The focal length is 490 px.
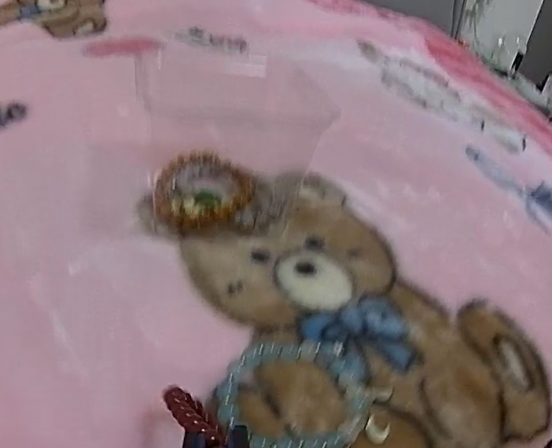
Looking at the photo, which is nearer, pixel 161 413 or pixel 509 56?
pixel 161 413

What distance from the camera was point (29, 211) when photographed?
0.760 ft

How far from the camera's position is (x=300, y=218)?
28.3 centimetres

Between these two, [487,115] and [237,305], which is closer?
[237,305]

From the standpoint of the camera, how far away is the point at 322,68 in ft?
1.645

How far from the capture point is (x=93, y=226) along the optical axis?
0.237 m

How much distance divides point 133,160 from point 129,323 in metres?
0.133

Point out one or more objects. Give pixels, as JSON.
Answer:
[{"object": "dark red bead bracelet", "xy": [190, 413]}, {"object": "clear plastic box", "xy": [229, 133]}, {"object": "light blue bead bracelet", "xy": [292, 398]}]

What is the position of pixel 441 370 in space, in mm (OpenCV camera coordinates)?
(80, 66, 213)

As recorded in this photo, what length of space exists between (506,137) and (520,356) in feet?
1.264

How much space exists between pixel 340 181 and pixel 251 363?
0.569 feet

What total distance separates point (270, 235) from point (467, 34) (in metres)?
1.305

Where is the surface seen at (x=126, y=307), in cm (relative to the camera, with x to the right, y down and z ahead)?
(-6.4, 3.5, 19.9)

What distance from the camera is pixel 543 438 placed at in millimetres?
197

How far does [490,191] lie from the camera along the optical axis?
1.251 ft

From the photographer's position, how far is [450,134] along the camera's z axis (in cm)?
45.2

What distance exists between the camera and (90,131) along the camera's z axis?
0.996 feet
